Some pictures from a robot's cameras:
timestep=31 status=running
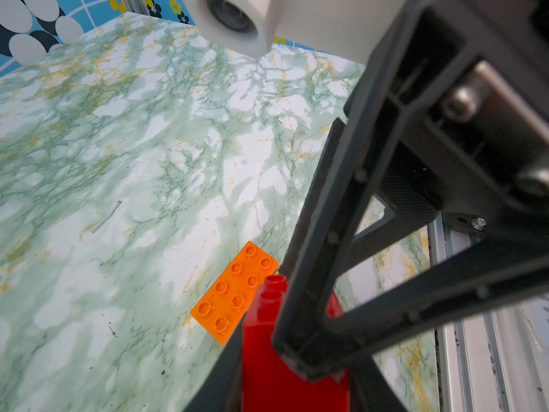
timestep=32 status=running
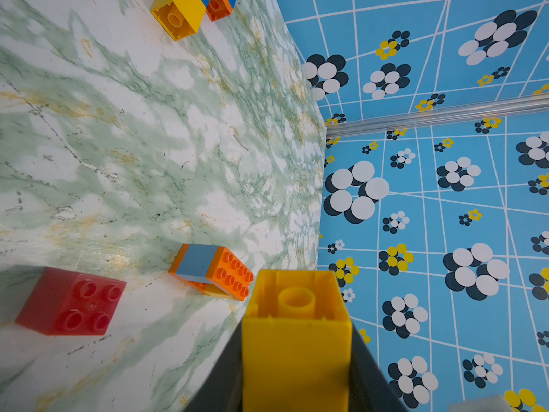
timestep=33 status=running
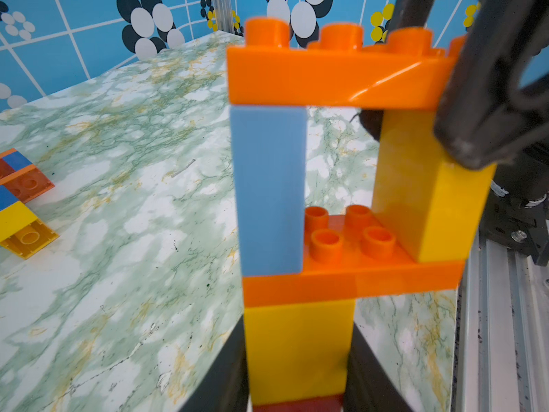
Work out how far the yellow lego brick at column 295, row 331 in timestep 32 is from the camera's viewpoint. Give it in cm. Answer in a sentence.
From the look of it, the yellow lego brick at column 295, row 331 in timestep 32 is 6.9 centimeters from the camera.

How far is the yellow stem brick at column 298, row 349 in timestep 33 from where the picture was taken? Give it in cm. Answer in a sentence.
The yellow stem brick at column 298, row 349 in timestep 33 sits 7.1 centimeters from the camera.

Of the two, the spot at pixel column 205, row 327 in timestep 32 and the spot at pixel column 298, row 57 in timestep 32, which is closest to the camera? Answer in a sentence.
From the camera's viewpoint, the closer of the spot at pixel column 205, row 327 in timestep 32 and the spot at pixel column 298, row 57 in timestep 32 is the spot at pixel column 205, row 327 in timestep 32.

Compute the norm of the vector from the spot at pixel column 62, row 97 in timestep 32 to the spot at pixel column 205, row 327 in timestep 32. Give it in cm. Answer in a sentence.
Measured in 3D, the distance from the spot at pixel column 62, row 97 in timestep 32 to the spot at pixel column 205, row 327 in timestep 32 is 25.6 centimeters.

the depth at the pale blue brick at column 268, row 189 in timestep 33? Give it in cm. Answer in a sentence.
The pale blue brick at column 268, row 189 in timestep 33 has a depth from the camera of 5.3 centimeters.

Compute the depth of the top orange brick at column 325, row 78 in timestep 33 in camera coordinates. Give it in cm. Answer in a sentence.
Seen from the camera, the top orange brick at column 325, row 78 in timestep 33 lies at a depth of 4.5 centimeters.

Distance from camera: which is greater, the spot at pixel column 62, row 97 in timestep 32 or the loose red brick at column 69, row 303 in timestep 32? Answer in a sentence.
Given the spot at pixel column 62, row 97 in timestep 32 and the loose red brick at column 69, row 303 in timestep 32, the farther one from the lens is the spot at pixel column 62, row 97 in timestep 32.

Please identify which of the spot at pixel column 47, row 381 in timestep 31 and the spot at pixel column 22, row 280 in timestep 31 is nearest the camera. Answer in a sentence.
Looking at the spot at pixel column 47, row 381 in timestep 31 and the spot at pixel column 22, row 280 in timestep 31, the camera sits closer to the spot at pixel column 47, row 381 in timestep 31.

